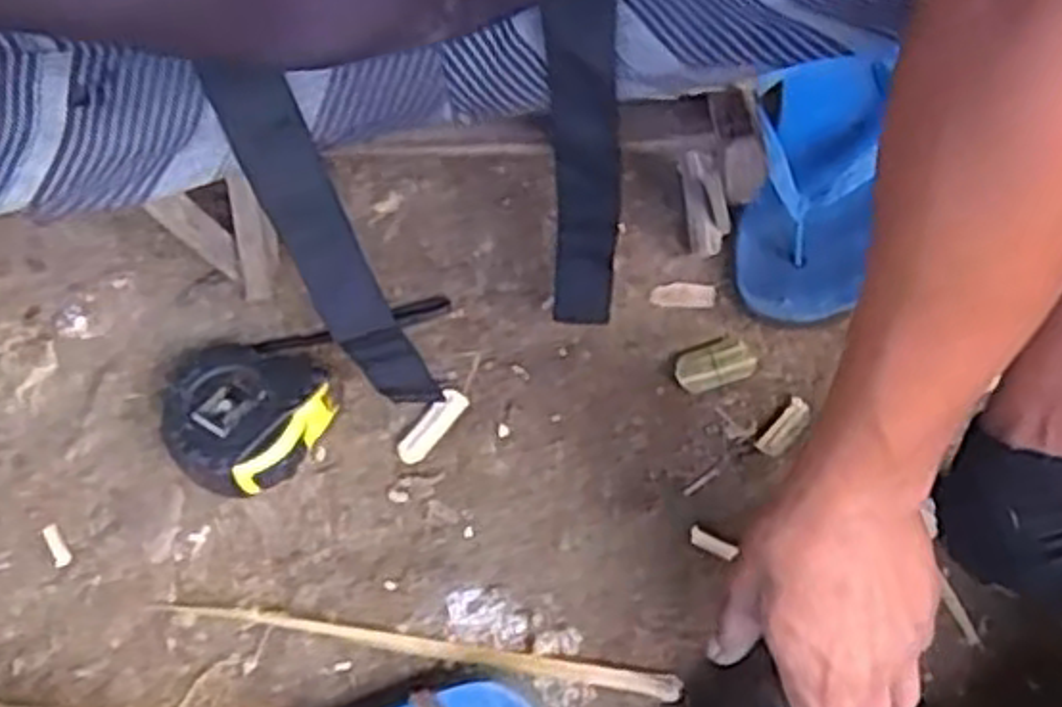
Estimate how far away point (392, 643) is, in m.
0.564
